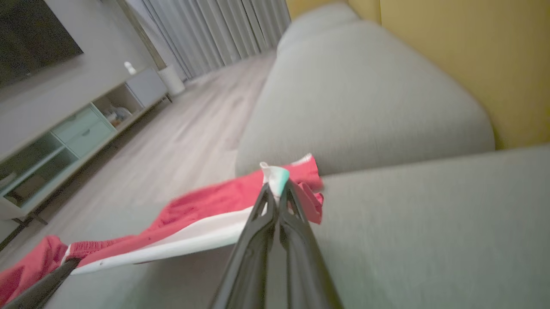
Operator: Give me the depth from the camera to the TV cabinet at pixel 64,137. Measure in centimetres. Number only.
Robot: 164.8
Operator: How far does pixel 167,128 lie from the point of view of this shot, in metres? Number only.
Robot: 2.067
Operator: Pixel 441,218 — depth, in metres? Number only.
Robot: 0.222
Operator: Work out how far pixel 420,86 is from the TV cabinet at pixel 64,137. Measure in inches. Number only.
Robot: 92.5
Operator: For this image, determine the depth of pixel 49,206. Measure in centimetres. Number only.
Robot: 172.1
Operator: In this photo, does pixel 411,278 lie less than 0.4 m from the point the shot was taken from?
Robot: yes
